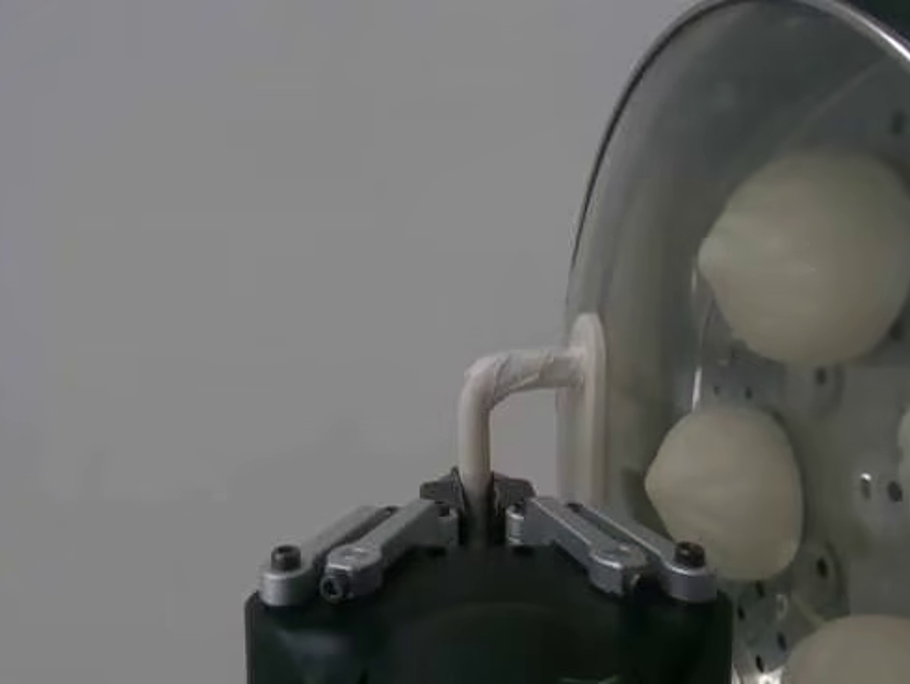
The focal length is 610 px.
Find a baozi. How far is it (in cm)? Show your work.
Location: (810, 255)
Edge pixels: (752, 352), (876, 160)
Size in the image = sqrt((876 - 752)**2 + (352 - 160)**2) = 229 px
Actual size ~ 7.8 cm
Depth = focal length * actual size / size in the image = 610 * 7.8 / 229 = 20.8 cm
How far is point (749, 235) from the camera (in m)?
0.210
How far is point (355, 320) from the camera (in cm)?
51.1
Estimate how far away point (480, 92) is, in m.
0.523
